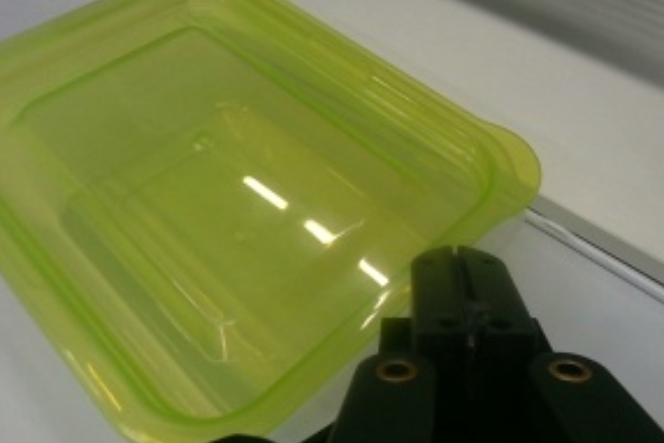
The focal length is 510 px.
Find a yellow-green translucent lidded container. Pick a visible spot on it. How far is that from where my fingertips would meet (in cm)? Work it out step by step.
Where the fingertips would meet: pixel (443, 298), depth ~ 11.2 cm
Yellow-green translucent lidded container: pixel (200, 200), depth ~ 18.3 cm
Forward = object depth - fingertip depth = 18.3 - 11.2 = 7.1 cm
Right of the fingertips ~ -8.2 cm
Down from the fingertips ~ -3.1 cm
Straight-line distance = sqrt(forward**2 + right**2 + down**2) = sqrt(7.1**2 + (-8.2)**2 + (-3.1)**2) = 11.3 cm
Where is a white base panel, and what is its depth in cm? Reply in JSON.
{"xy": [658, 165], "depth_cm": 17.7}
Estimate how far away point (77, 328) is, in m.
0.139
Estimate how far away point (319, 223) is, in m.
0.177
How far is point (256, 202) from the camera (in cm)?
18.2
